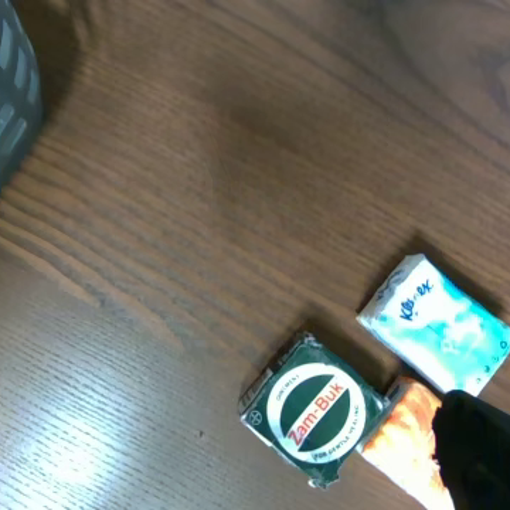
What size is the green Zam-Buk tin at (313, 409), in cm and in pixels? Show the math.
True size ≈ 6.6 cm
Opposite edges: (268, 369), (356, 448)
Size in pixels = √((356 − 268)² + (448 − 369)²) = 118 px
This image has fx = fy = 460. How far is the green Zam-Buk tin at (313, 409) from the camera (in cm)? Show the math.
Distance from the camera = focal length × true size ÷ size in pixels = 460 × 6.6 ÷ 118 = 25.7 cm
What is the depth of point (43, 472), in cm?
28.2
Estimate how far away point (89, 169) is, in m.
0.287
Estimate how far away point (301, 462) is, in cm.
25.6
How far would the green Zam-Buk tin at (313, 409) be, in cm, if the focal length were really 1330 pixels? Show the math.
Distance from the camera = focal length × true size ÷ size in pixels = 1330 × 6.6 ÷ 118 = 74.4 cm
